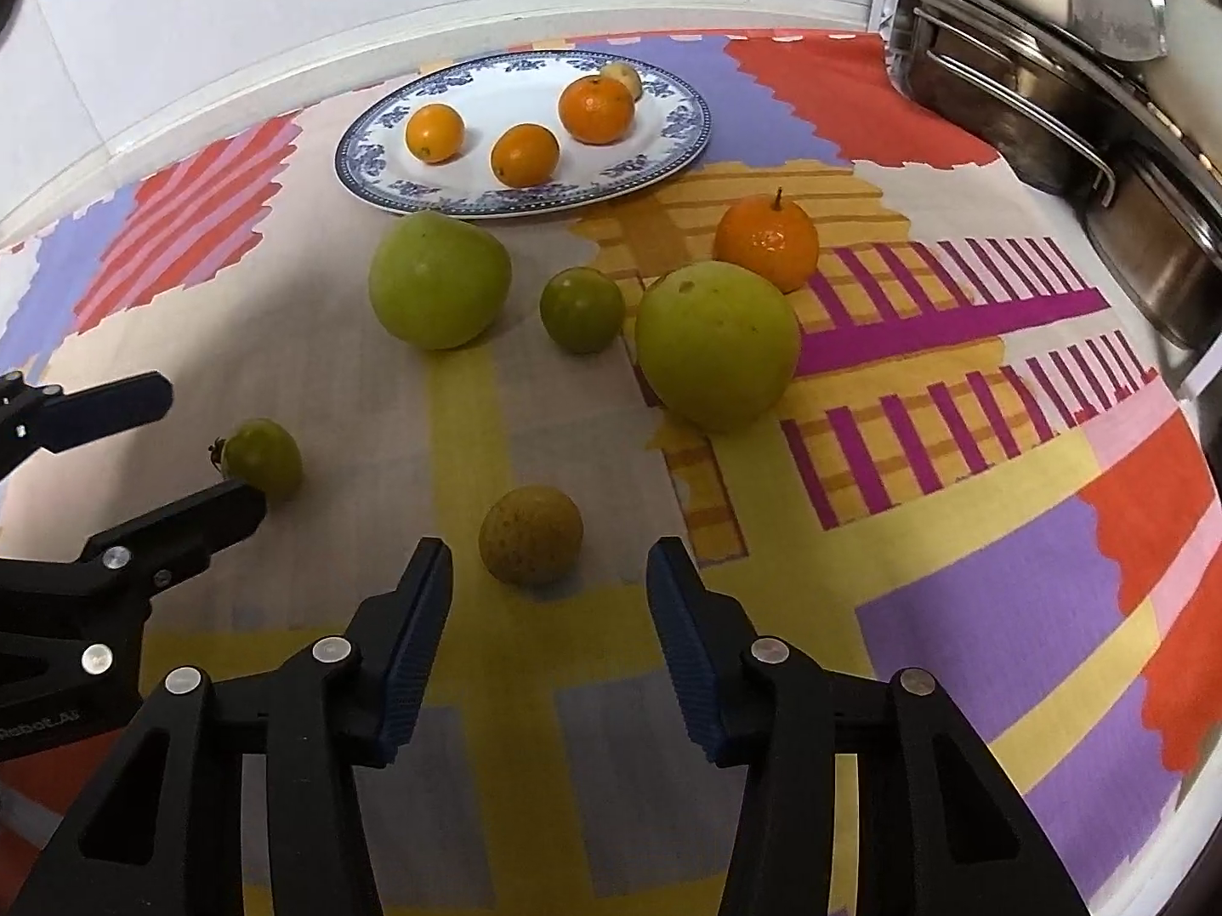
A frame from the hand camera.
In a horizontally flipped copy of this photo, which side of the stemmed orange at [767, 245] would the brownish-yellow fruit at [530, 535] be on: left or right?

right

Which way should the wrist camera pan, right or left, to push the blue-rimmed plate at [371, 162] out of the image soonest?

right

Does moving the brownish-yellow fruit at [530, 535] leftward, as the camera sees it, eat into the gap between it and the stemmed orange at [767, 245]?

no

